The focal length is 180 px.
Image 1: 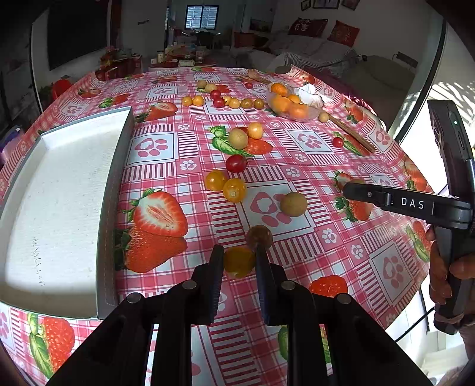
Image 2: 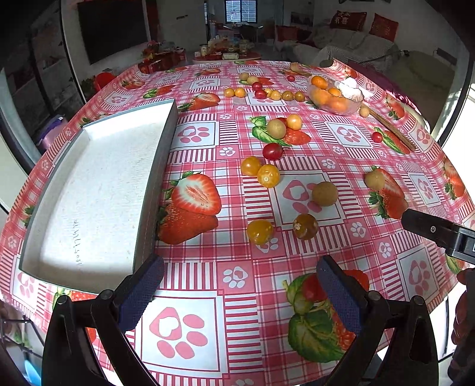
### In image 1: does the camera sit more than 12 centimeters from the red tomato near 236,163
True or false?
True.

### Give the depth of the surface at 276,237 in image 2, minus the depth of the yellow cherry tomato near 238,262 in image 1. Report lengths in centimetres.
4.7 centimeters.

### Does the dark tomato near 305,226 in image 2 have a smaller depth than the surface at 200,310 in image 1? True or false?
False.

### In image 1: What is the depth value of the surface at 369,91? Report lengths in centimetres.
95.1 centimeters.

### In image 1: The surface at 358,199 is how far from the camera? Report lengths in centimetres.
16.4 centimeters.

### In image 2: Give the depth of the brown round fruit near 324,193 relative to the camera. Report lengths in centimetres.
16.0 centimeters.

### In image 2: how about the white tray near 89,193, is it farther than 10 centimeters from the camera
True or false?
True.

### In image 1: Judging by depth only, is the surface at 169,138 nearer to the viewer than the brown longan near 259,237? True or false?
False.

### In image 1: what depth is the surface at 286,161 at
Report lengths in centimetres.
23.7 centimeters.

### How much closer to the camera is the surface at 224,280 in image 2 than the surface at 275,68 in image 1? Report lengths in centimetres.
106.7 centimeters.

